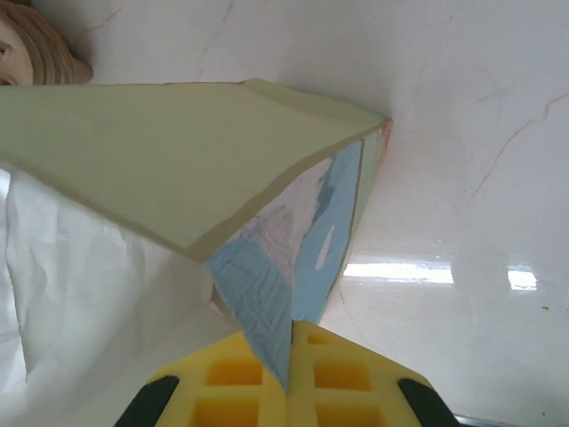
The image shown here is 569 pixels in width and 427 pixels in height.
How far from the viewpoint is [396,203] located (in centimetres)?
30.3

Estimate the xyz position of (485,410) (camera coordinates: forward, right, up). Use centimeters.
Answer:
(32.8, 19.3, -18.7)

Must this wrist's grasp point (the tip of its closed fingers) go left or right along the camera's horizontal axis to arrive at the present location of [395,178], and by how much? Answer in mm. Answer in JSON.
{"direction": "right", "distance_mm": 94}

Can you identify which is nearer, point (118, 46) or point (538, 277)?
point (538, 277)

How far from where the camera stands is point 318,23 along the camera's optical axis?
0.927ft

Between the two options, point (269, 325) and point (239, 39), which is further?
point (239, 39)

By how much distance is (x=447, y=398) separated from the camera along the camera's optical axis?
1.114 ft

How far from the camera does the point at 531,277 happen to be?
28.0 cm

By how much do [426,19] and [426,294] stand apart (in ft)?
0.742

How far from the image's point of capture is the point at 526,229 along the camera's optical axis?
0.271 metres

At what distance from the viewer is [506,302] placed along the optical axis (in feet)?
0.961

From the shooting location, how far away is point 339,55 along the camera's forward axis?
28.4cm

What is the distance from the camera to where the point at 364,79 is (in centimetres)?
28.2

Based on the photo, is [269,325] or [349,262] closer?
[269,325]

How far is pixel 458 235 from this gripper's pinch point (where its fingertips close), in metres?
0.246

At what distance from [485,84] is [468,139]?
0.040m

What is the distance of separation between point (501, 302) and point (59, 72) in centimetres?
44.8

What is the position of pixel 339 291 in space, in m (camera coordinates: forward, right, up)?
(0.348, 0.056, -0.078)

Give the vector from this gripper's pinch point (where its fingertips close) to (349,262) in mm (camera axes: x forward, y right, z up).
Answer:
(240, 63, -13)

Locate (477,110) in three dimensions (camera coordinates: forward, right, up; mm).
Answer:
(260, 146, 77)

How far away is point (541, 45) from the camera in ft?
0.772

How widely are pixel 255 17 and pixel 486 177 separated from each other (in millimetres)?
233

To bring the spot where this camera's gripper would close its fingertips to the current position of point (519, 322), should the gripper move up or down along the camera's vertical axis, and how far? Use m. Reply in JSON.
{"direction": "down", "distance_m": 0.059}

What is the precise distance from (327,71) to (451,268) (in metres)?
0.199

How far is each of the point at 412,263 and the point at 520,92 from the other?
0.513 feet

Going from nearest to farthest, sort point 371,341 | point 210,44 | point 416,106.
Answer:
1. point 416,106
2. point 210,44
3. point 371,341

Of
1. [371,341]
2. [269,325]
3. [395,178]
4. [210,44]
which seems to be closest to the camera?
[269,325]
